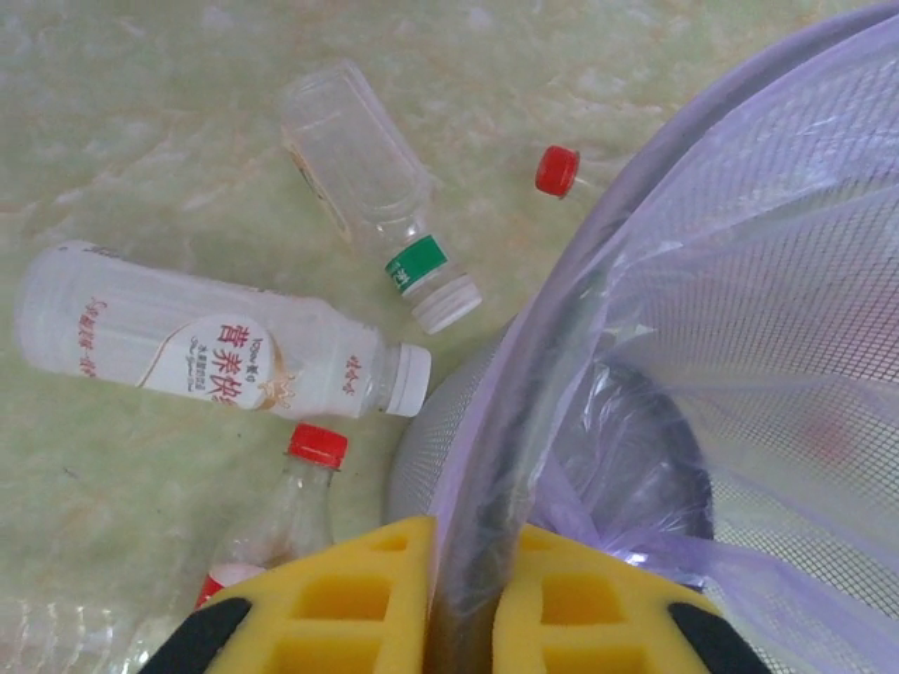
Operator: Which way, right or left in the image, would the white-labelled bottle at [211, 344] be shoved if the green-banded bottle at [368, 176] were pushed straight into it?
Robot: Left.
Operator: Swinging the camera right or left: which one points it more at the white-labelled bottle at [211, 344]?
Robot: Left.
